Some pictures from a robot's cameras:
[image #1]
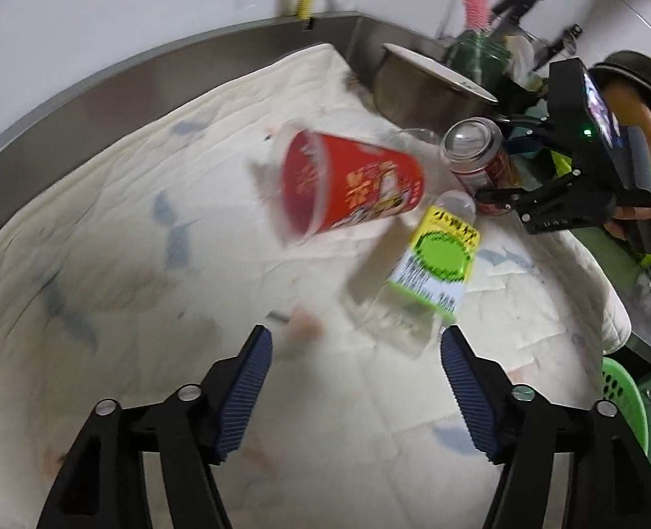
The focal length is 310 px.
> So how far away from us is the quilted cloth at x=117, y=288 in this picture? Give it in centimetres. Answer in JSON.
{"answer_cm": 18.5}
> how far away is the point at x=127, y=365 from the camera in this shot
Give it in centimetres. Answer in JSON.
{"answer_cm": 16.0}
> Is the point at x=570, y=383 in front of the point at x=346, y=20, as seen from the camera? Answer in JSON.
{"answer": true}
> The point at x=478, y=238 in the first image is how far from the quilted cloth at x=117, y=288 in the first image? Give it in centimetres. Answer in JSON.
{"answer_cm": 27.9}
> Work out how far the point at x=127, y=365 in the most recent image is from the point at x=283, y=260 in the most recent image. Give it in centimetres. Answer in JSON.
{"answer_cm": 13.7}
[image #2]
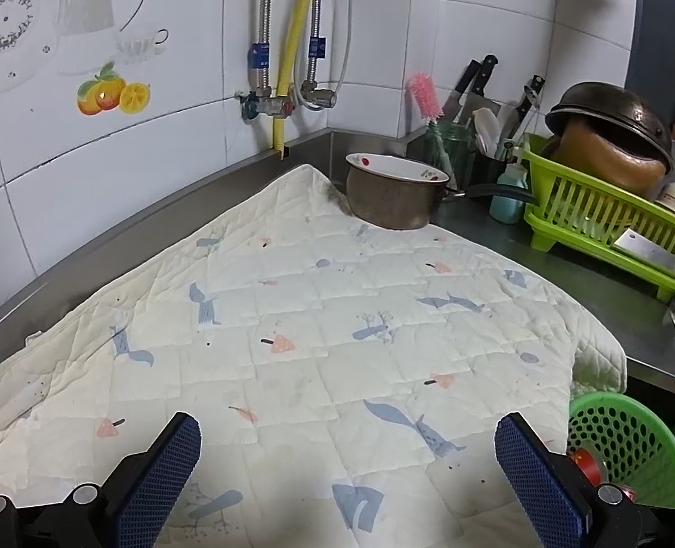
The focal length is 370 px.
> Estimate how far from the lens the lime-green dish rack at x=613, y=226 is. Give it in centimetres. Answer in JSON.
{"answer_cm": 52.0}
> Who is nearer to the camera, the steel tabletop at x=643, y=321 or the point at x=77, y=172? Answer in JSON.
{"answer": "point at x=77, y=172"}
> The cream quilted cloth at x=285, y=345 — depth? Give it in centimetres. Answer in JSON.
{"answer_cm": 38.9}
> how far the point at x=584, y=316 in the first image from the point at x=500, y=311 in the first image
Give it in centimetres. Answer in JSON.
{"answer_cm": 14.2}
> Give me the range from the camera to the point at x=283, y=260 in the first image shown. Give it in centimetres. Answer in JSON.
{"answer_cm": 23.2}
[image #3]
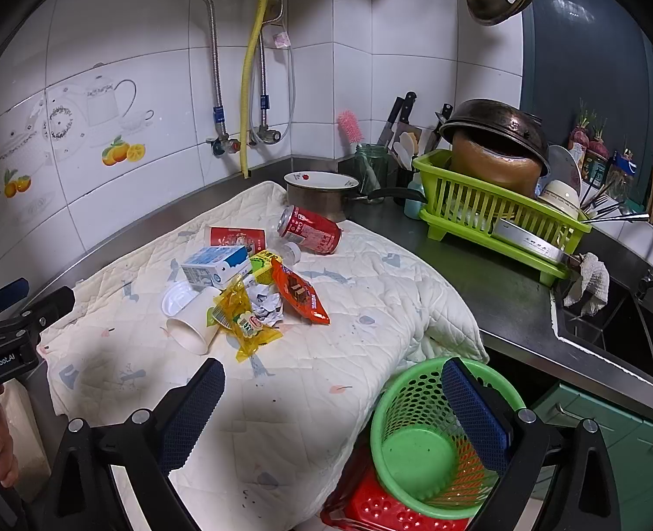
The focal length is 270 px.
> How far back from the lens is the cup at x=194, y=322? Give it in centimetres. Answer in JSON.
{"answer_cm": 31.4}
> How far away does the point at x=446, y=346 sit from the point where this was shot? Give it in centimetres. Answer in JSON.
{"answer_cm": 42.4}
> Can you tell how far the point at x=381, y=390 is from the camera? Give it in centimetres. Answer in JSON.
{"answer_cm": 34.5}
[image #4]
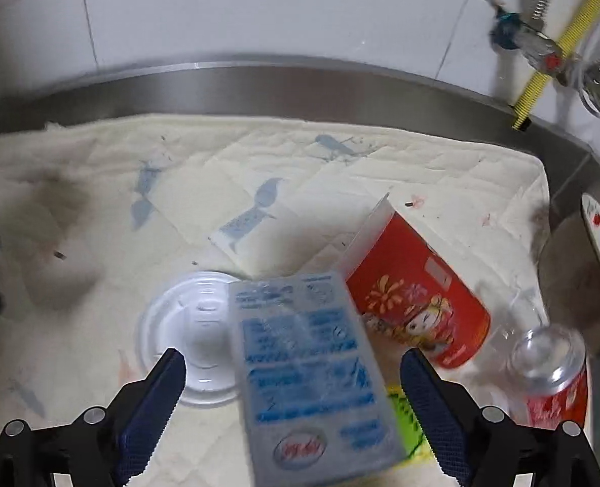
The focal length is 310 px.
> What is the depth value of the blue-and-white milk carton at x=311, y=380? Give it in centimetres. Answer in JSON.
{"answer_cm": 12.3}
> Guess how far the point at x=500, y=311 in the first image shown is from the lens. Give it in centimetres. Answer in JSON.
{"answer_cm": 24.6}
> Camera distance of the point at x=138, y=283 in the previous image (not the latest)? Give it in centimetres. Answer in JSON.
{"answer_cm": 46.3}
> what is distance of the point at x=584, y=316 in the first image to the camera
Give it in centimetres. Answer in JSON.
{"answer_cm": 26.4}
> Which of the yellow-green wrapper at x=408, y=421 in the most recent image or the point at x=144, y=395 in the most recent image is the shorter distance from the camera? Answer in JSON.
{"answer": "point at x=144, y=395 in the most recent image"}
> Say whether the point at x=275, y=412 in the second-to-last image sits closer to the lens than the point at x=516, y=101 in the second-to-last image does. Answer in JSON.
{"answer": true}
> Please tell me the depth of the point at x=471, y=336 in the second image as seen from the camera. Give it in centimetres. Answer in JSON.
{"answer_cm": 41.3}
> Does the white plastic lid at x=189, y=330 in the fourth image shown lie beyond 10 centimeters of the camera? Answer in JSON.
{"answer": true}
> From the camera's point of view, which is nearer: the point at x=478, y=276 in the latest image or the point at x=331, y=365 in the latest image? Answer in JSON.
{"answer": "point at x=331, y=365 in the latest image"}
